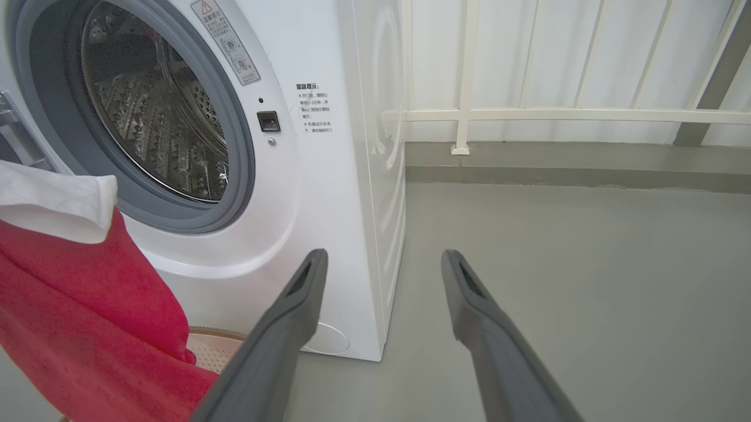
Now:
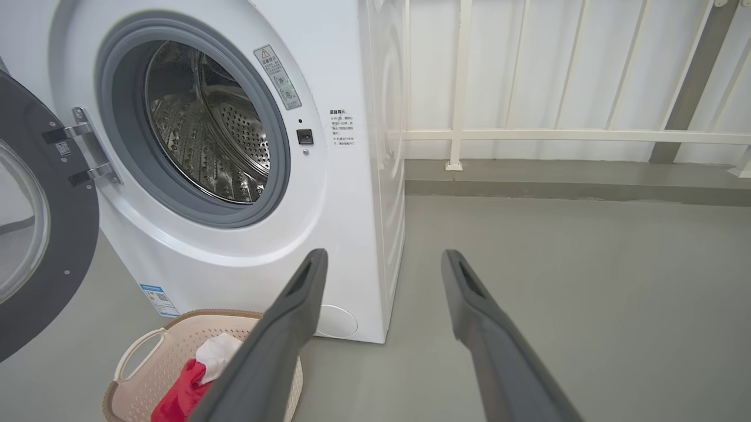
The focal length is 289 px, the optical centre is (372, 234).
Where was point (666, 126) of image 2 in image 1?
[698, 105]
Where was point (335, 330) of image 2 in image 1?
[324, 347]
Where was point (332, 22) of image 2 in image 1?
out of view
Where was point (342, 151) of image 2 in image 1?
[316, 140]
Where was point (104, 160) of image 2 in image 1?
[40, 155]
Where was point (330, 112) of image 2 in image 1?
[296, 88]
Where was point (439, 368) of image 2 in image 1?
[443, 391]
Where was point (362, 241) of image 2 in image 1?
[349, 251]
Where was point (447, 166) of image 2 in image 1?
[452, 150]
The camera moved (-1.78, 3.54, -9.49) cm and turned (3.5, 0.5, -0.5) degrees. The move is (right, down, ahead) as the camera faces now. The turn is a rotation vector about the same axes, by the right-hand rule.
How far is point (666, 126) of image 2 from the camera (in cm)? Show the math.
Same point in image 1: (698, 105)
Lens distortion: too large to triangulate
Depth ≈ 108.7 cm
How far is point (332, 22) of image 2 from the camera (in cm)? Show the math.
Same point in image 1: out of view, so can't triangulate
Depth ≈ 32.1 cm
